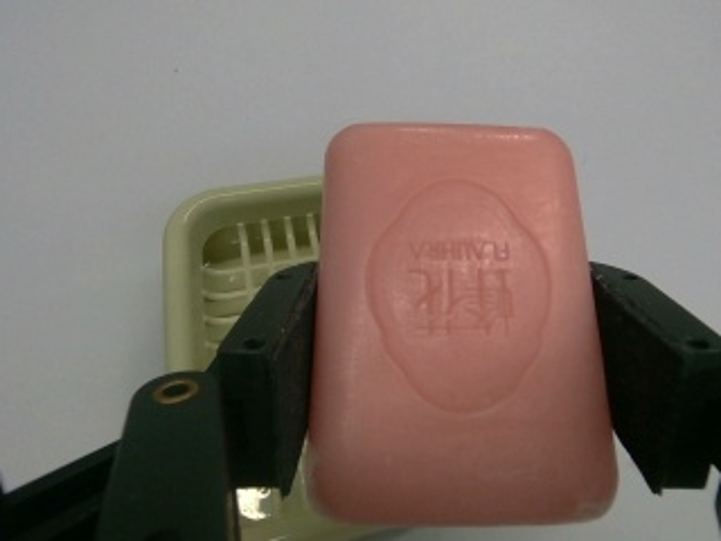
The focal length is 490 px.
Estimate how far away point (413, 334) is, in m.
0.08
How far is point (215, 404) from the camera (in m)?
0.06
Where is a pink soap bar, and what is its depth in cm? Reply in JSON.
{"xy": [460, 424], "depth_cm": 7.7}
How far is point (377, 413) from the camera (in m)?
0.08
